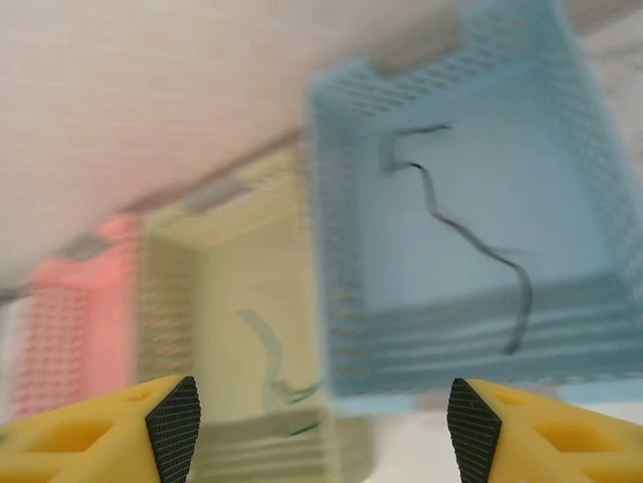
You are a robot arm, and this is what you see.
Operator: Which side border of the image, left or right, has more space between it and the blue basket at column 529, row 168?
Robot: left
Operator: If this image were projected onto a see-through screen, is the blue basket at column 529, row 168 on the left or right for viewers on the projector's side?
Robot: right
